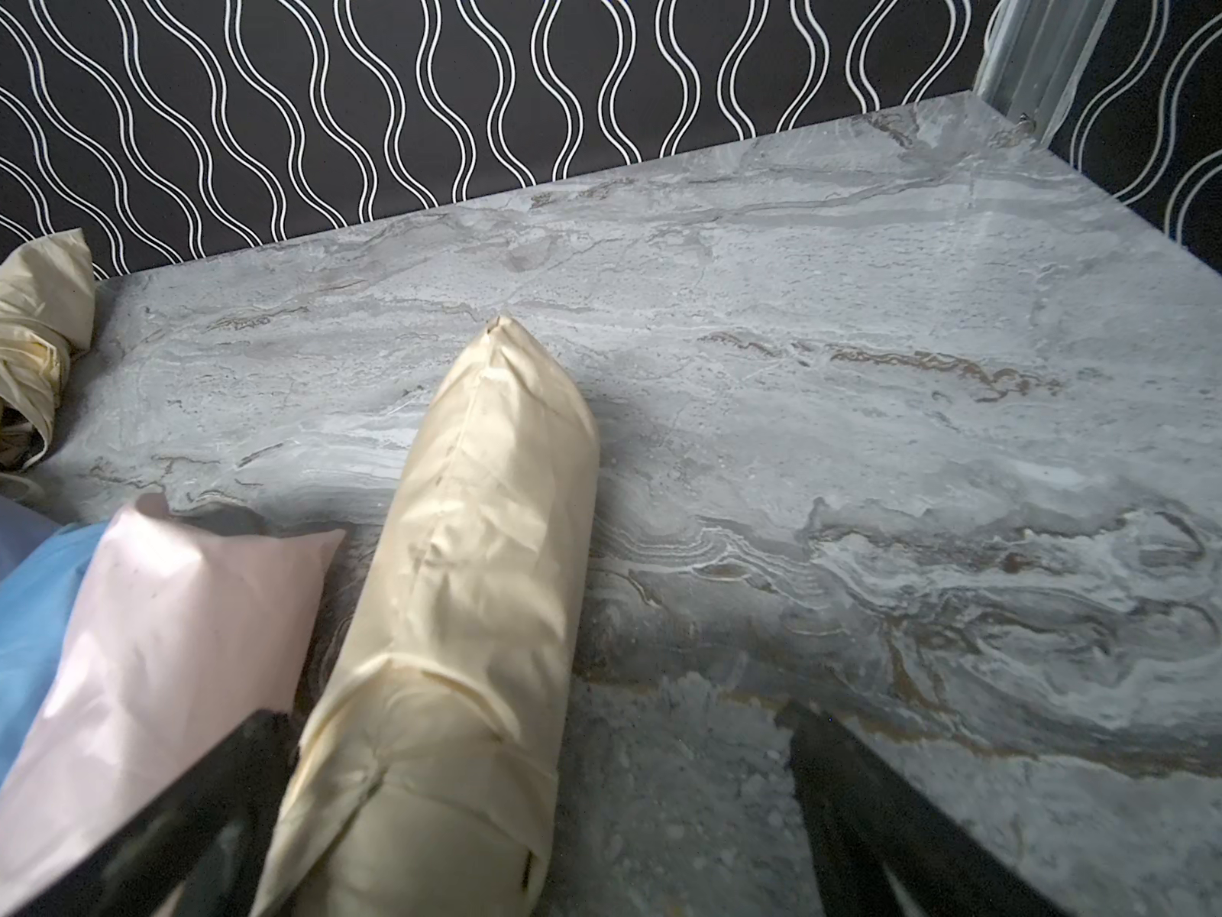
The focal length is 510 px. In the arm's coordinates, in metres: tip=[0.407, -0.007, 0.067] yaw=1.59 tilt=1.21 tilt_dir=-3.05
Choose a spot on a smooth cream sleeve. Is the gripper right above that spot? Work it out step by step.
Smooth cream sleeve: at (414, 826)
Where the gripper would land: (586, 807)
Error right in the image ≈ -0.025 m
Error up in the image ≈ -0.012 m
Image right, in the arm's axes = (cos(yaw), sin(yaw)) = (cos(1.59), sin(1.59)) = (-0.019, 1.000)
Image up, in the arm's axes = (-sin(yaw), cos(yaw)) = (-1.000, -0.019)
Move = error right × image right + error up × image up = -0.025 × (-0.019, 1.000) + (-0.012) × (-1.000, -0.019) = (0.012, -0.025) m
New position = tip + move = (0.407, -0.007) + (0.012, -0.025) = (0.419, -0.032) m
Distance to move = √(0.012² + (-0.025)²) = 0.028 m
Lined up (within 0.02 m)? 0.028 ≥ 0.02, so no
